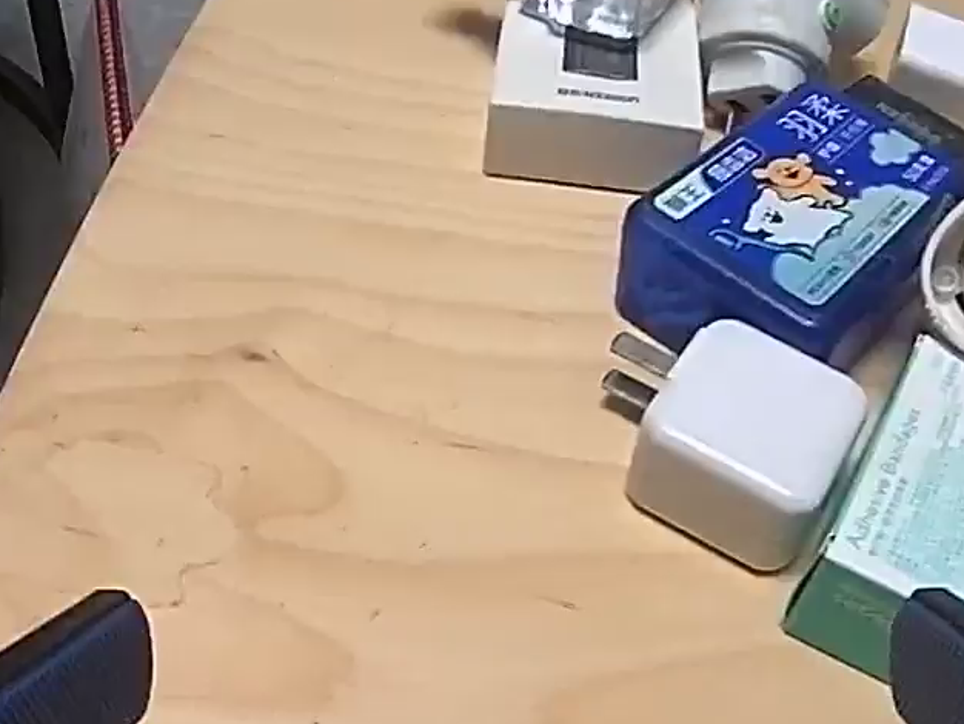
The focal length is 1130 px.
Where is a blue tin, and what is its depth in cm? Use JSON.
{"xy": [792, 210], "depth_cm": 26.7}
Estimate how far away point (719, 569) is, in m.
0.236
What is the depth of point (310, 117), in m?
0.319
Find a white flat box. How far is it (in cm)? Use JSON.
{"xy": [592, 90], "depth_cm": 30.0}
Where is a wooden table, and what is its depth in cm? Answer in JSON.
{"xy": [284, 365], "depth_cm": 25.7}
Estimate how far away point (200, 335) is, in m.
0.259
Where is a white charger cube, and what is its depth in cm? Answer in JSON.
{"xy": [746, 444], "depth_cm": 22.6}
